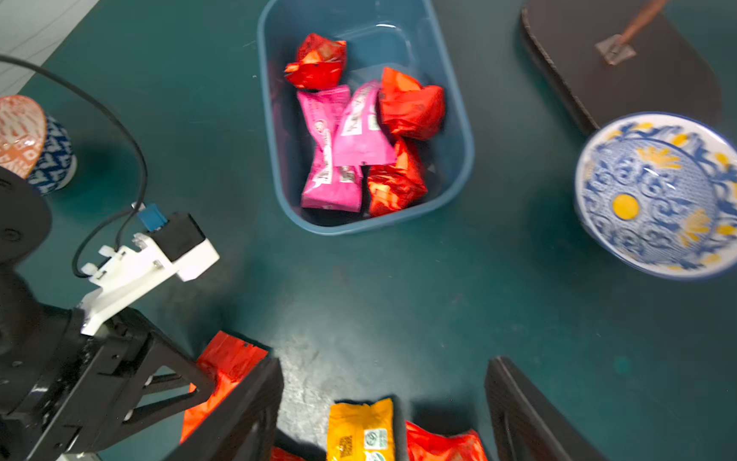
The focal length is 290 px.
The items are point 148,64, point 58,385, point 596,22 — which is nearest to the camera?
point 58,385

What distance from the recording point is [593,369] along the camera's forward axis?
0.824 feet

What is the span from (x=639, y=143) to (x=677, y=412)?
21.0cm

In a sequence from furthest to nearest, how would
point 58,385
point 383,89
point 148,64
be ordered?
point 148,64, point 383,89, point 58,385

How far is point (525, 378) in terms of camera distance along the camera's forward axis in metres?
0.083

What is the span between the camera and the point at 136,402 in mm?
195

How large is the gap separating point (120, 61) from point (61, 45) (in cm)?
11.1

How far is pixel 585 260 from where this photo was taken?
0.269m

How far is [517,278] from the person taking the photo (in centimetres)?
27.2

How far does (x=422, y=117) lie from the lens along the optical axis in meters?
0.240

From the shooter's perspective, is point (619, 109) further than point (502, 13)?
No

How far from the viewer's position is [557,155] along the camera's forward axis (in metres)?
0.293

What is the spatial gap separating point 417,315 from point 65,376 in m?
0.250

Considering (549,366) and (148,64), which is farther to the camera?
(148,64)

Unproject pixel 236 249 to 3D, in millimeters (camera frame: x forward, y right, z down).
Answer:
(306, -141, 18)

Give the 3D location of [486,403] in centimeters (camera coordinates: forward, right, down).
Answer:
(25.5, 10.2, 13.9)

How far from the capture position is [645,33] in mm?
293

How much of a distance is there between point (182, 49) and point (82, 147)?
0.171m

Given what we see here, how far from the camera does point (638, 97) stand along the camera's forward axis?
278mm

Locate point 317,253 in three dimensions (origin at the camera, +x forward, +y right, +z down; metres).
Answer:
(0.297, -0.052, 0.021)

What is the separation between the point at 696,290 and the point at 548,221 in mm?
131

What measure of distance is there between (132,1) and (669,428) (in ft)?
2.498

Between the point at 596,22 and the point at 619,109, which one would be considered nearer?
the point at 619,109
